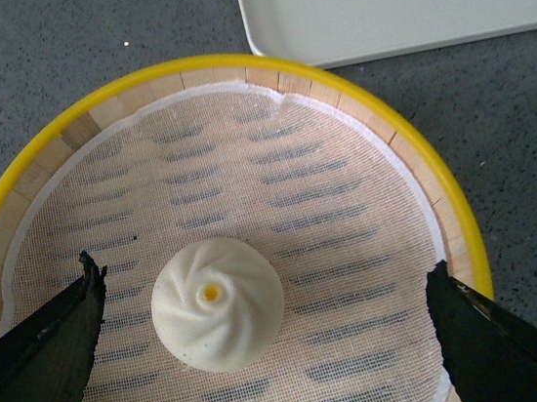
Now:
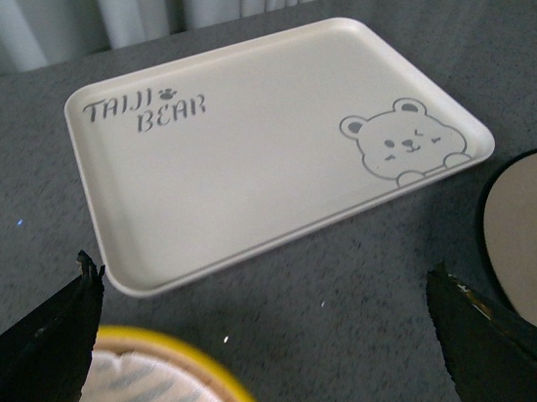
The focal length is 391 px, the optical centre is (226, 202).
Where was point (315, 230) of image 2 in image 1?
[497, 41]
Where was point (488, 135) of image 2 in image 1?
out of view
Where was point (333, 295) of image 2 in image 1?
[509, 109]
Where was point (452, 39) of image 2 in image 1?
out of view
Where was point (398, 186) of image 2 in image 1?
out of view
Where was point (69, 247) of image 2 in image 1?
[209, 19]
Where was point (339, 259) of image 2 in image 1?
[523, 74]
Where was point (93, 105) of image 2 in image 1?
out of view
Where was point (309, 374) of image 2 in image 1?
[469, 178]
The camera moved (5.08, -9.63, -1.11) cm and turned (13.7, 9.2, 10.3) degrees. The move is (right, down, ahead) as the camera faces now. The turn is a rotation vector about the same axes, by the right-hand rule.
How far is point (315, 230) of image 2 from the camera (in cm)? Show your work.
In image 1: (497, 41)
Lens distortion: small
Corrected for the turn = (497, 41) rotated by (-13.7, -9.2, -10.3) degrees = (378, 117)
Parallax in y = 117 − 230 = -113 px
Pixels from centre = 117 − 202 = -85 px
Depth = (focal length × move down − pixels from centre × move ahead) ÷ parallax = (391 × (-9.63) − (-85) × (-1.11)) ÷ (-113) = (-3765.33 − 94.35) ÷ (-113) = -3859.68 ÷ (-113) = 34.2 cm
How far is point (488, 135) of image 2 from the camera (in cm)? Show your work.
In image 1: out of view, so can't triangulate
Depth ≈ 38.1 cm
